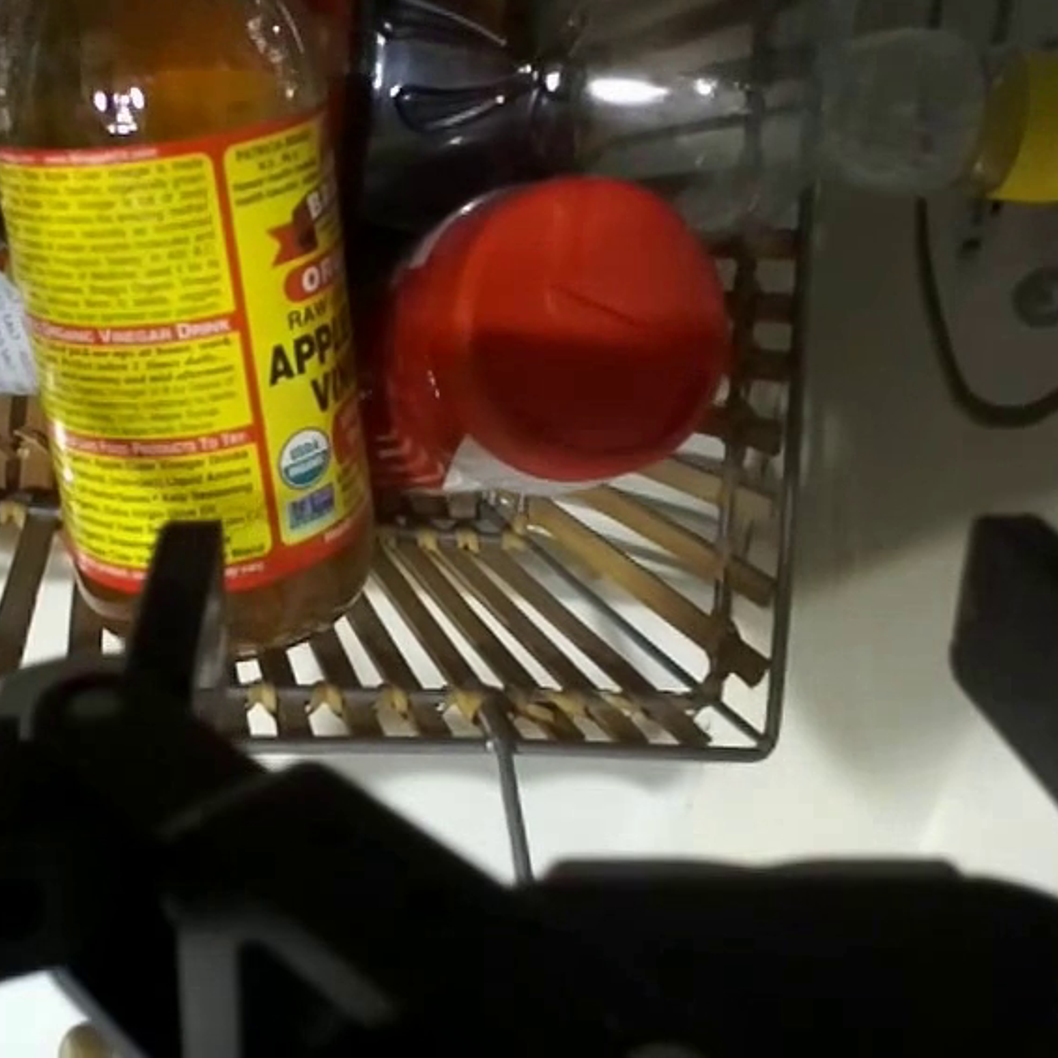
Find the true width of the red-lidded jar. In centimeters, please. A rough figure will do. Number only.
8

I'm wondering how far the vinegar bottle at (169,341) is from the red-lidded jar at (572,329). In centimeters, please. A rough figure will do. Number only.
8

